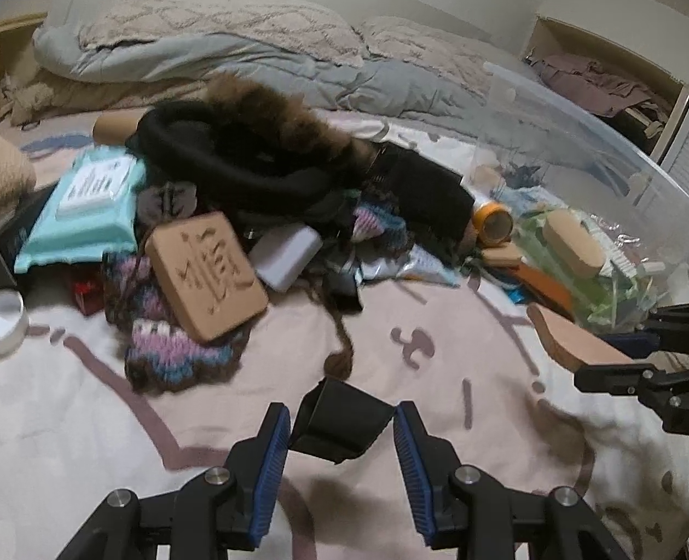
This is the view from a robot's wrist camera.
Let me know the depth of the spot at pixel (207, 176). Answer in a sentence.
The spot at pixel (207, 176) sits about 21.7 cm away.
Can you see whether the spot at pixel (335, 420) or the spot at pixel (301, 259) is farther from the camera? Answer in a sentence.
The more distant is the spot at pixel (301, 259).
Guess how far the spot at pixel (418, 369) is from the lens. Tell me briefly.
Estimated at 20.9 cm.
